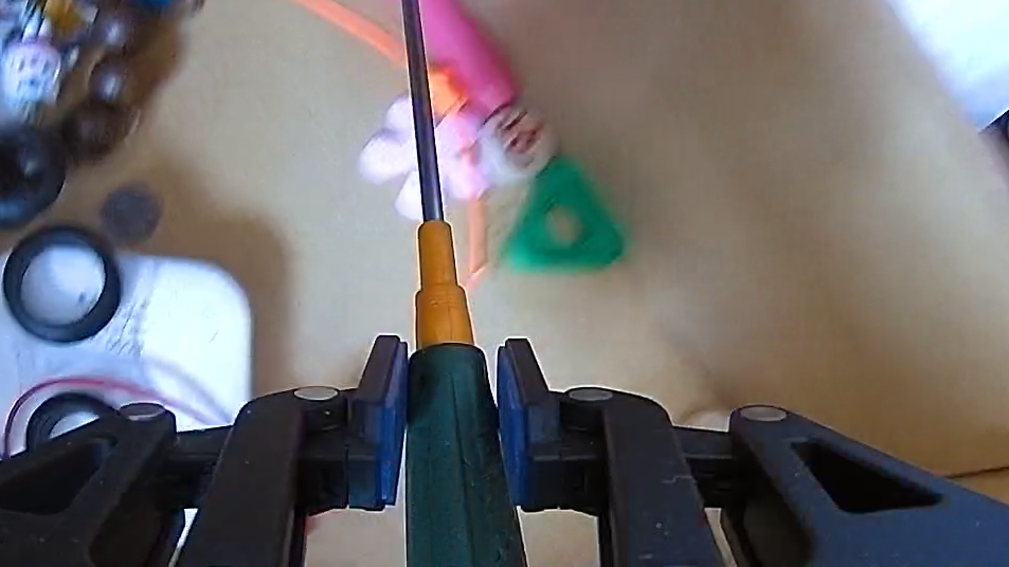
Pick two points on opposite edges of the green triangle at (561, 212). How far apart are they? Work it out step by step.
Actual size ≈ 4.2 cm
Opposite edges: (560, 156), (563, 272)
Size in the image = √((563 − 560)² + (272 − 156)²) = 116 px
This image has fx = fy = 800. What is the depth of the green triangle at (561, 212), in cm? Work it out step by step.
Distance from the camera = focal length × actual size ÷ size in the image = 800 × 4.2 ÷ 116 = 29.0 cm
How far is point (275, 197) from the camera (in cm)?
25.3
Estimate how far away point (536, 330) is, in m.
0.265
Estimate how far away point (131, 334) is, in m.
0.199
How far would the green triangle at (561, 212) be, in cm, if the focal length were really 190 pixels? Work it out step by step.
Distance from the camera = focal length × actual size ÷ size in the image = 190 × 4.2 ÷ 116 = 6.9 cm
